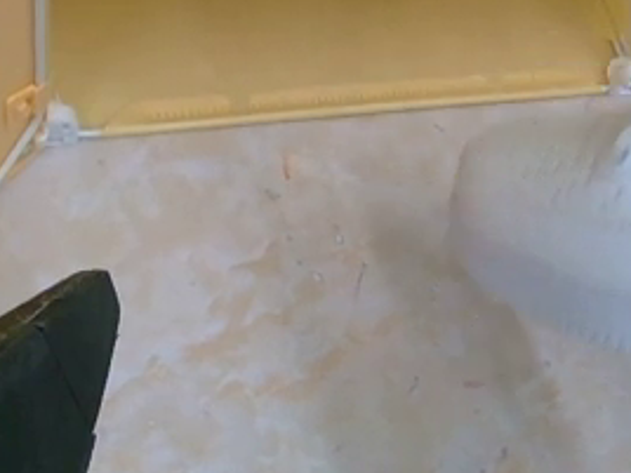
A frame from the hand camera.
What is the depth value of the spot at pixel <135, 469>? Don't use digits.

Thirty-nine centimetres

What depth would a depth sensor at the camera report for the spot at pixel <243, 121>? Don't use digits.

Forty-seven centimetres

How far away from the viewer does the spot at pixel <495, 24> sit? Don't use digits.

Fifty-four centimetres

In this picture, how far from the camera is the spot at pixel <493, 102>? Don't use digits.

Fifty-two centimetres

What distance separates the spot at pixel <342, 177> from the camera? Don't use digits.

Forty-seven centimetres

